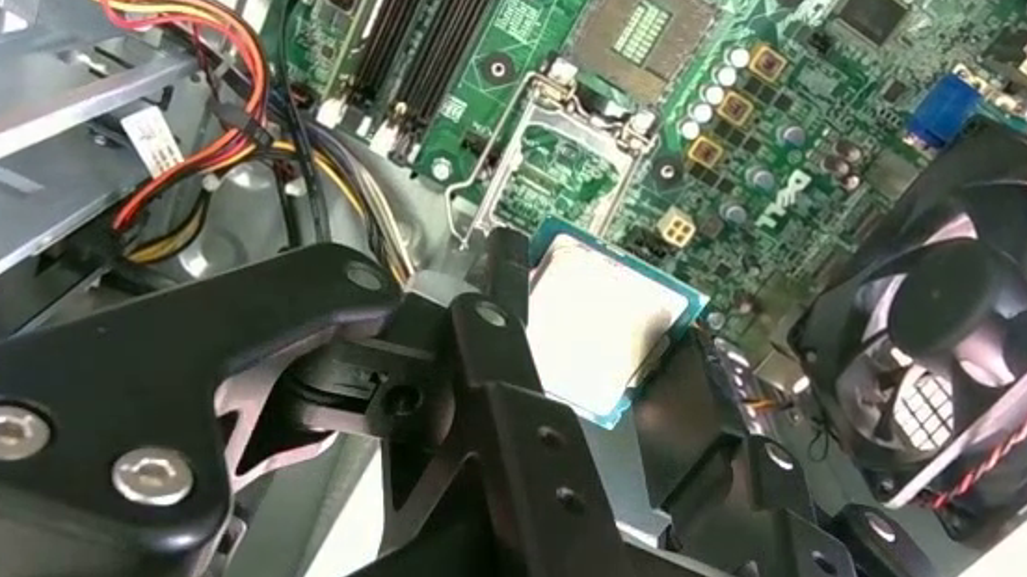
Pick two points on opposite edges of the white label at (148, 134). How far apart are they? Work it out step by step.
Real size ≈ 2.0 cm
Opposite edges: (138, 112), (166, 169)
Size in pixels = sqrt((166 - 138)^2 + (169 - 112)^2) = 64 px
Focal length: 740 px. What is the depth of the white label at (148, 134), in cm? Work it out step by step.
Depth = focal length * real size / size in pixels = 740 * 2.0 / 64 = 23.1 cm
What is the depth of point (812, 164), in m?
0.286
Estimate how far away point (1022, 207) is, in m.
0.206
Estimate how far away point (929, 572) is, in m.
0.110
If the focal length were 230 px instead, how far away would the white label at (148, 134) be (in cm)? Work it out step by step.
Depth = focal length * real size / size in pixels = 230 * 2.0 / 64 = 7.2 cm
